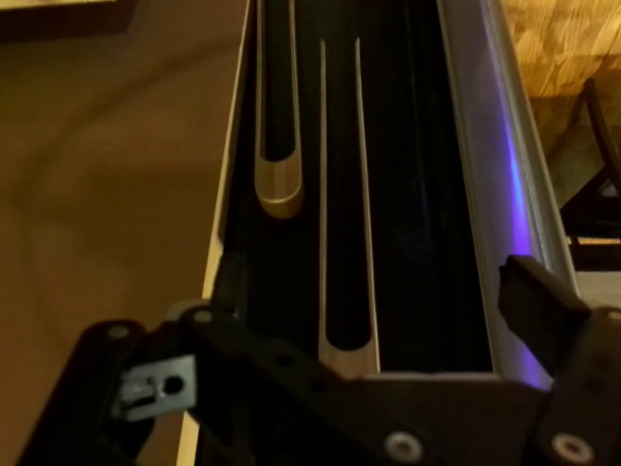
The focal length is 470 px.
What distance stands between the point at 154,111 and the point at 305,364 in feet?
0.76

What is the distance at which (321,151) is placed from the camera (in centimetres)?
27.0

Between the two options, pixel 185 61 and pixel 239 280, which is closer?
pixel 239 280

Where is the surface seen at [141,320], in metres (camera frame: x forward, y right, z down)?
(0.213, -0.077, 0.040)

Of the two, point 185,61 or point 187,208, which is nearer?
point 187,208

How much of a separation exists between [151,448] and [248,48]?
0.24 meters

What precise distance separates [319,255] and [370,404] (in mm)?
167

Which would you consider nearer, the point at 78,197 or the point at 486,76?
the point at 78,197

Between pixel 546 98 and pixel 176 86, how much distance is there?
223.0 centimetres

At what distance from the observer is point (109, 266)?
22.9 cm

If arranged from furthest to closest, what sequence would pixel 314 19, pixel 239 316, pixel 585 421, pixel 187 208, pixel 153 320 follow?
pixel 314 19 > pixel 187 208 > pixel 153 320 > pixel 239 316 > pixel 585 421

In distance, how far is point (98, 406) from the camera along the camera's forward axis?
0.08 metres

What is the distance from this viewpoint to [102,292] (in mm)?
222

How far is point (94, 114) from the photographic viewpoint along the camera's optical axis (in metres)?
0.28

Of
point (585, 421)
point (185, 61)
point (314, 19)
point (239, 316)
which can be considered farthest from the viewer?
point (314, 19)

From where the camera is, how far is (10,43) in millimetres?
323

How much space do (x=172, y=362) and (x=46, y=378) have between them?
0.13 m

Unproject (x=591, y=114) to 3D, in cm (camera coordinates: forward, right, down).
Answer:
(209.7, 120.0, -50.6)

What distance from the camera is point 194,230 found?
236 millimetres

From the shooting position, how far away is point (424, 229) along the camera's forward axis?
25.7 cm

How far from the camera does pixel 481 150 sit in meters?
0.28

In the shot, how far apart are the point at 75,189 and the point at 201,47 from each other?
0.403 feet

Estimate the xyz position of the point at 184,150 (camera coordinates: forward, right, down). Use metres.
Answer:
(0.263, -0.071, -0.046)
